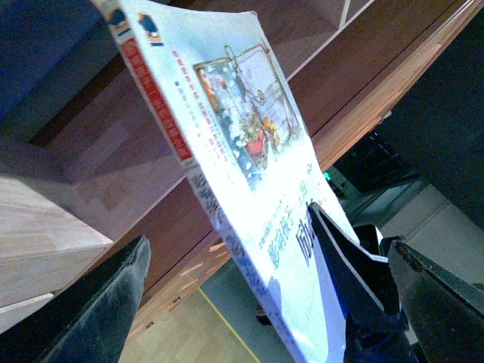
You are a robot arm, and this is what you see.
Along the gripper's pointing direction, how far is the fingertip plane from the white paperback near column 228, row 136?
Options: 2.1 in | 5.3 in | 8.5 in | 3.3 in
2.1 in
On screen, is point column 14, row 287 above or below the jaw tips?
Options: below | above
below
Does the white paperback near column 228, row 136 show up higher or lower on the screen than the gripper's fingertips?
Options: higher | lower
higher
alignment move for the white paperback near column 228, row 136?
left: 0.6 in / up: 0.8 in
